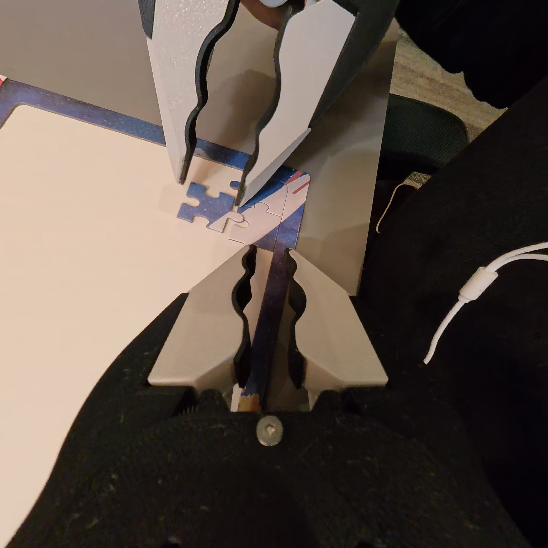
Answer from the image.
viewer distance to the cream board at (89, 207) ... 144 mm
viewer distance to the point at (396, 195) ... 286 mm
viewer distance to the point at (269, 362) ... 141 mm
